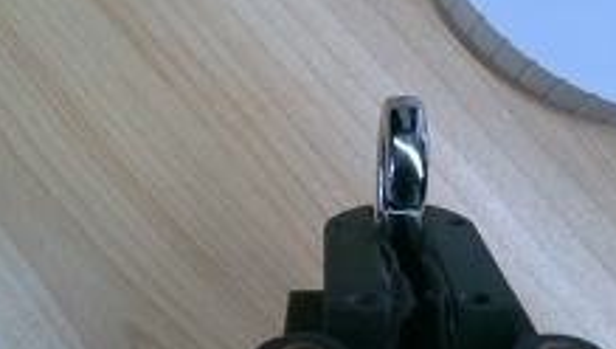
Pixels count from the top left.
Q: Which is farther away in this picture, the surface at (597, 302) or the surface at (558, 347)? Tell me briefly.
A: Probably the surface at (597, 302).
Q: How far does the camera sit from the surface at (580, 178), in cm? Tell me briefly.
A: The depth is 18.6 cm.
Q: I want to know how far the surface at (566, 150) is from the camera. (in cm) Tell me briefly.
A: It's roughly 18.8 cm from the lens.
Q: From this vantage point, how far off is the surface at (369, 147), in cm? Tell me briefly.
A: The camera is 19.0 cm from the surface at (369, 147).
Q: How far off is the surface at (125, 40) from whoever took this picture, in cm? Tell me briefly.
A: It's roughly 20.0 cm from the lens.
Q: So how far is the surface at (125, 40) from the surface at (558, 347), in cm? Tell me briefly.
A: Straight line: 16.8 cm.
Q: What distance separates the surface at (105, 305) from the camera, in cm? Tell me briefly.
A: Close to 18.5 cm.
Q: what's the real distance the surface at (369, 147) to the surface at (597, 302)
(in cm) Tell me briefly.
A: About 8.4 cm apart.
